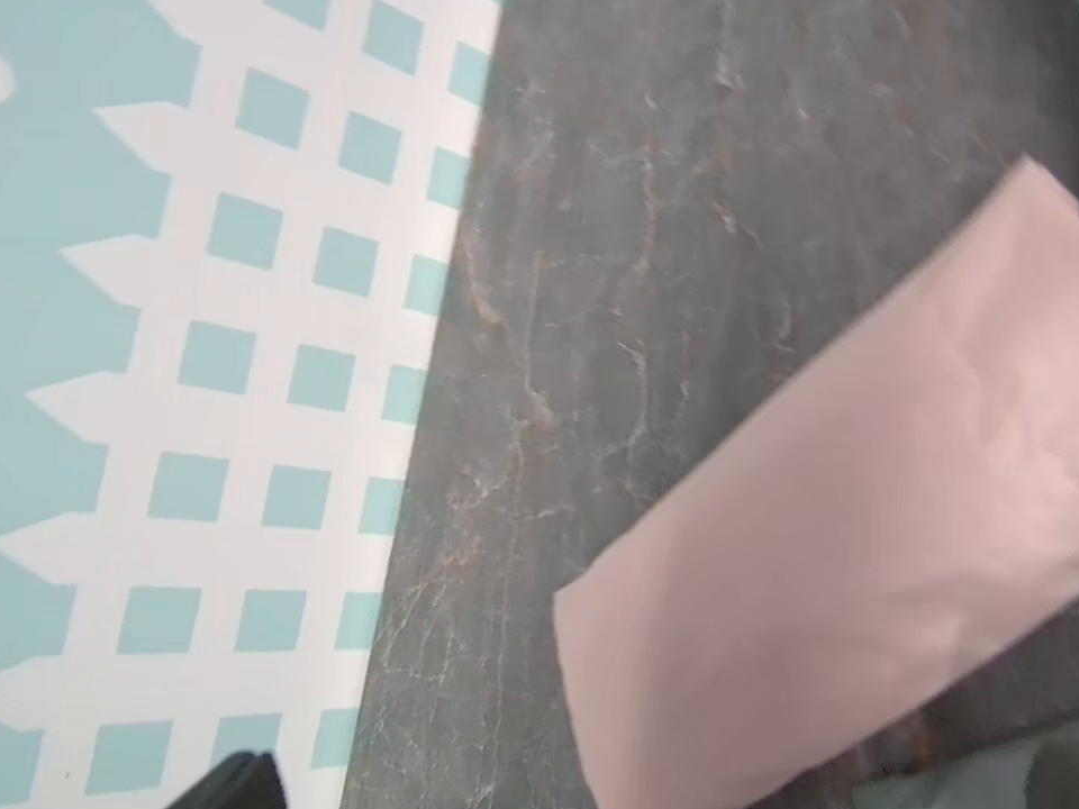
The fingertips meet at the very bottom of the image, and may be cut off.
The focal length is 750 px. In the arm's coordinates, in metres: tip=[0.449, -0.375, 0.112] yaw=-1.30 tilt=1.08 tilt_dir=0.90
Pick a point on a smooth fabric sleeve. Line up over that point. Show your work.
Smooth fabric sleeve: pixel (898, 538)
Where the gripper would land: (996, 739)
Gap right in the picture ≈ 0.004 m
Gap up in the picture ≈ 0.036 m
Picture right, in the arm's axes = (cos(yaw), sin(yaw)) = (cos(-1.30), sin(-1.30)) = (0.267, -0.964)
Picture up, in the arm's axes = (-sin(yaw), cos(yaw)) = (0.964, 0.267)
Move = gap right × picture right + gap up × picture up = 0.004 × (0.267, -0.964) + 0.036 × (0.964, 0.267) = (0.036, 0.006) m
Target = tip + move = (0.449, -0.375) + (0.036, 0.006) = (0.485, -0.369) m
Distance to move = √(0.036² + 0.006²) = 0.036 m
Lined up before moving (within 0.02 m)? 0.036 ≥ 0.02, so no
